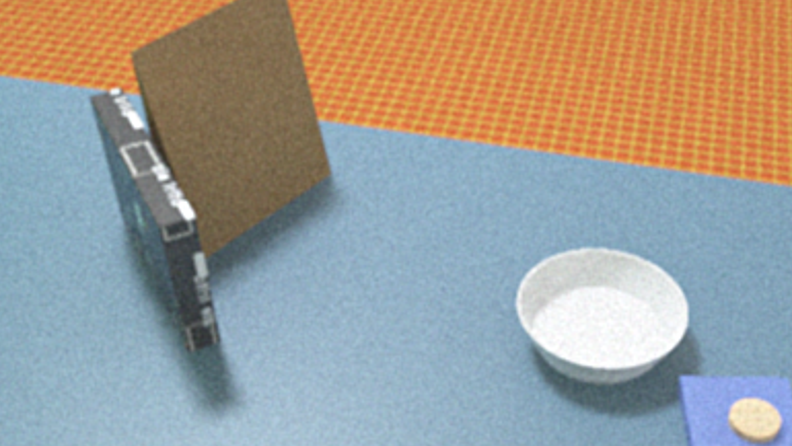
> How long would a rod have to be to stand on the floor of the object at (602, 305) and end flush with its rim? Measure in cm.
2.5
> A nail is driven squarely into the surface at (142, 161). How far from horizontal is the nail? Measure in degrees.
90
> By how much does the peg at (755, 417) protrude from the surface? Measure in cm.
0.6
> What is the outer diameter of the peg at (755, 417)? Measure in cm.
3.0
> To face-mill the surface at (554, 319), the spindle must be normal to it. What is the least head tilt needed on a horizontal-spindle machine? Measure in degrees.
90
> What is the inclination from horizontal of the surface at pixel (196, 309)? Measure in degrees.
90
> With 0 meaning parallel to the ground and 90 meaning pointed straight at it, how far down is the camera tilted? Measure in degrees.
40
